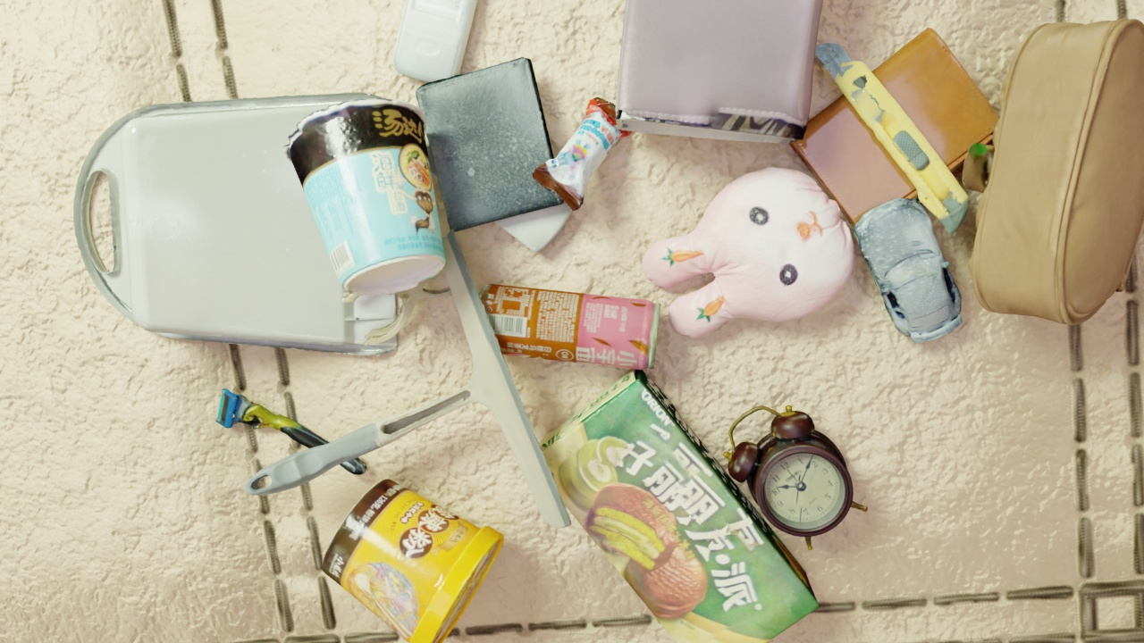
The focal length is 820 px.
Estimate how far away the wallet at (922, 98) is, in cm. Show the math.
Edge pixels: (824, 190), (970, 76)
Real span parallel to the image plane ~ 14.3 cm
Span in pixels = sqrt((970 - 824)**2 + (190 - 76)**2) = 185 px
Distance from the camera = focal length * real span / span in pixels = 820 * 14.3 / 185 = 63.4 cm
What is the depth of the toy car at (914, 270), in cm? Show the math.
Edge pixels: (882, 203), (941, 336)
Real span parallel to the image plane ~ 11.2 cm
Span in pixels = sqrt((941 - 882)**2 + (336 - 203)**2) = 145 px
Distance from the camera = focal length * real span / span in pixels = 820 * 11.2 / 145 = 63.3 cm
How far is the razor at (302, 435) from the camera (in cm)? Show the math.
Edge pixels: (219, 405), (365, 463)
Real span parallel to the image plane ~ 14.1 cm
Span in pixels = sqrt((365 - 219)**2 + (463 - 405)**2) = 157 px
Distance from the camera = focal length * real span / span in pixels = 820 * 14.1 / 157 = 73.6 cm
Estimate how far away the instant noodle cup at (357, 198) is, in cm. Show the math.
Edge pixels: (347, 102), (378, 295)
Real span parallel to the image plane ~ 14.8 cm
Span in pixels = sqrt((378 - 347)**2 + (295 - 102)**2) = 195 px
Distance from the camera = focal length * real span / span in pixels = 820 * 14.8 / 195 = 62.2 cm
